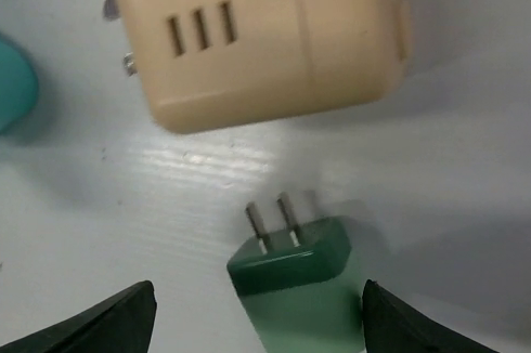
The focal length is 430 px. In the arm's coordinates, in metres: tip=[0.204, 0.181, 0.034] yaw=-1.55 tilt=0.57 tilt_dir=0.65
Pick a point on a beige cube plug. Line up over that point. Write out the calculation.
Beige cube plug: pixel (231, 53)
Going straight down, the gripper lands at: (256, 293)
Offset right in the picture ~ 0.009 m (as if seen from straight overhead; perspective puts the point's pixel left of the landing spot)
Offset up in the picture ~ 0.077 m
Picture right, in the arm's axes = (cos(yaw), sin(yaw)) = (cos(-1.55), sin(-1.55)) = (0.021, -1.000)
Picture up, in the arm's axes = (-sin(yaw), cos(yaw)) = (1.000, 0.021)
Move = offset right * picture right + offset up * picture up = 0.009 * (0.021, -1.000) + 0.077 * (1.000, 0.021) = (0.077, -0.007) m
Goal = tip + move = (0.204, 0.181) + (0.077, -0.007) = (0.281, 0.174) m
Distance to move = sqrt(0.077**2 + (-0.007)**2) = 0.077 m
Lined up to begin with (within 0.02 m)? 0.077 >= 0.02, so no
